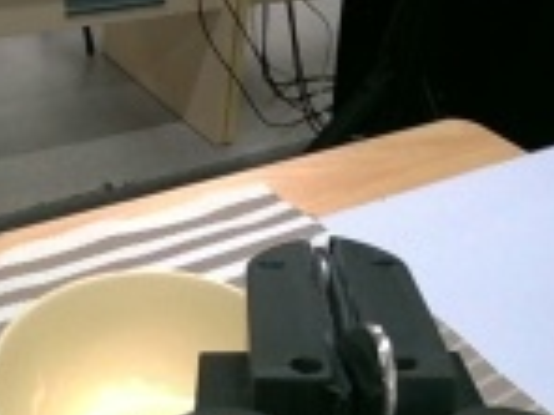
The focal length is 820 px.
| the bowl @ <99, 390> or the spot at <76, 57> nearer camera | the bowl @ <99, 390> |
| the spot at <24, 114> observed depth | 185 cm |
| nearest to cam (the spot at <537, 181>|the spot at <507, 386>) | the spot at <507, 386> |
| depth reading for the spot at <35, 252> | 46 cm |
